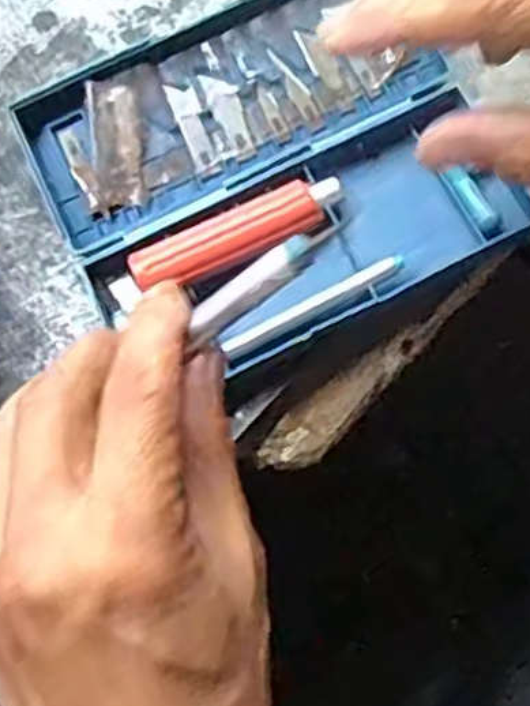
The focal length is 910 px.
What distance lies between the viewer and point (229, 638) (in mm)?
238

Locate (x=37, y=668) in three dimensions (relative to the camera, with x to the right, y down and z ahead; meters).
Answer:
(-0.054, 0.074, 0.234)

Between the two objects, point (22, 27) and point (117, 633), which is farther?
point (22, 27)

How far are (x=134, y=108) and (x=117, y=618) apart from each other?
19.3 centimetres

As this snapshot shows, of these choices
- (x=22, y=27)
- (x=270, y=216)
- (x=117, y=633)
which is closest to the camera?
(x=117, y=633)

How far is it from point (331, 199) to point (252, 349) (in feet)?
0.198

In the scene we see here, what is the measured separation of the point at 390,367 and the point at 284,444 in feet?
0.155

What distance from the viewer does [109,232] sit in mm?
341

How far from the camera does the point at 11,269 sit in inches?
13.80

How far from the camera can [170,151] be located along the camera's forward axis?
13.48 inches

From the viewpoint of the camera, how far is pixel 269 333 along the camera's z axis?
1.057 ft

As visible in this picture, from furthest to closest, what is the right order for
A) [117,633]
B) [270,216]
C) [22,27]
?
[22,27] → [270,216] → [117,633]

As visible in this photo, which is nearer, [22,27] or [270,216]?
[270,216]

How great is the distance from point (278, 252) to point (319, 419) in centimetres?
9.0

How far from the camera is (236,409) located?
0.330 metres

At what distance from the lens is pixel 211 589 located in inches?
9.40

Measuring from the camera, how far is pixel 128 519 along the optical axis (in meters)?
0.224

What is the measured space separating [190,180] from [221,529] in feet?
0.472

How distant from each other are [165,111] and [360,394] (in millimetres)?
129

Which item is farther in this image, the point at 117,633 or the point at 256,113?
the point at 256,113

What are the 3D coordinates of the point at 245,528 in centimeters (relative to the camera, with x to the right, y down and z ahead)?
(-0.5, 4.6, 25.7)

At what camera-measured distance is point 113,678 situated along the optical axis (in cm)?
22.6

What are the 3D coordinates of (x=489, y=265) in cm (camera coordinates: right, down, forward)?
(8.4, -3.3, 33.6)
